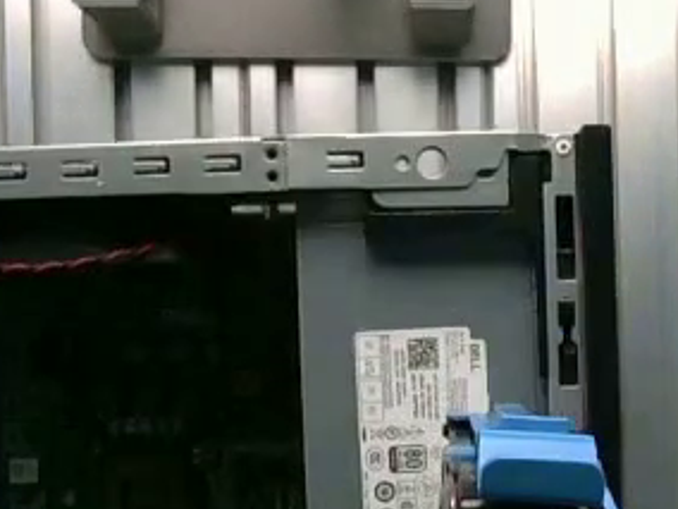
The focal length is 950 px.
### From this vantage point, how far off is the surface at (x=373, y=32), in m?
0.479

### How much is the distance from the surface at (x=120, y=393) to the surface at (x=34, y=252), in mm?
152

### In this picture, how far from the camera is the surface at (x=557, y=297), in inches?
11.6

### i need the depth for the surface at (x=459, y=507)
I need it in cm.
12.0

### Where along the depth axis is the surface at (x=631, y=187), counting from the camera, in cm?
46.3

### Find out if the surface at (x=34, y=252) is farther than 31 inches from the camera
No

